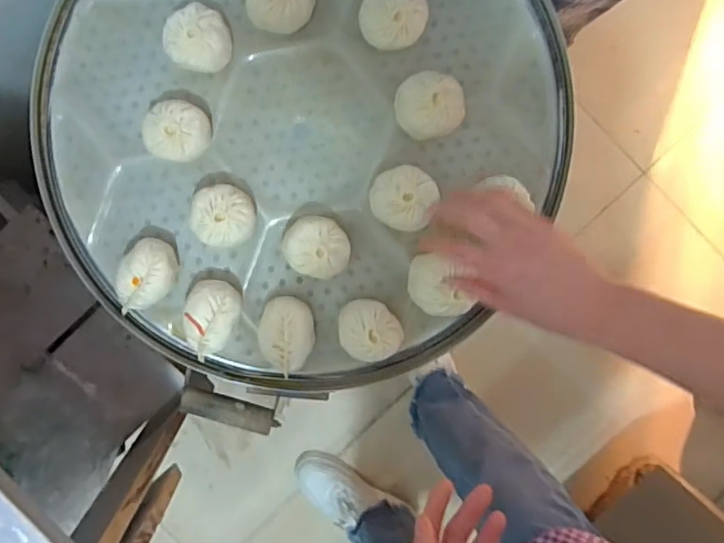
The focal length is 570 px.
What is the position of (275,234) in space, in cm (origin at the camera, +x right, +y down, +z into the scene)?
(-9.3, -4.0, 59.9)

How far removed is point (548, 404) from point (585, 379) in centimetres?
8.8

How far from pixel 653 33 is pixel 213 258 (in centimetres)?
97.1

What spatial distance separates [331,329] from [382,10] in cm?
32.8

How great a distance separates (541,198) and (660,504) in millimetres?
937

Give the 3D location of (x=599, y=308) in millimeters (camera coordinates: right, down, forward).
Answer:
(174, 25, 455)

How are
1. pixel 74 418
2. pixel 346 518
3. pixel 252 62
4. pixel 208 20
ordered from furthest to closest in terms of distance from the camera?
pixel 346 518 > pixel 74 418 > pixel 252 62 > pixel 208 20

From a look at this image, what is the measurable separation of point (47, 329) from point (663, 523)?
4.033 ft

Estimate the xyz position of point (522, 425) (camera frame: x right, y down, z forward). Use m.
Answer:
(0.314, 0.301, 1.235)

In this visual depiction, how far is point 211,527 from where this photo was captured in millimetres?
1232

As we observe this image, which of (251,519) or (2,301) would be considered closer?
(2,301)

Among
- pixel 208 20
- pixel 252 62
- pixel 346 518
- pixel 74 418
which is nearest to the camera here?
pixel 208 20

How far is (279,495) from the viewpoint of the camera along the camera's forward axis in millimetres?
1233

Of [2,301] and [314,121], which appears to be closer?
[314,121]

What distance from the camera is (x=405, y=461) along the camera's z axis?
1258 millimetres

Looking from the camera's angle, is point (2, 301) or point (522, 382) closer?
point (2, 301)

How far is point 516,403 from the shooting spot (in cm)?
122.5

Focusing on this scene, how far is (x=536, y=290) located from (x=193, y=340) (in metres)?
0.324

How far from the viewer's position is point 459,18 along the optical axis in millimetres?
575

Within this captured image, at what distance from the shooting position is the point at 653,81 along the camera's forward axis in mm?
1145

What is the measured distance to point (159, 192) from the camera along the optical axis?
57.9 centimetres

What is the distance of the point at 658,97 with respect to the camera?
3.791 ft

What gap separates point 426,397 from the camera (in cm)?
110.1
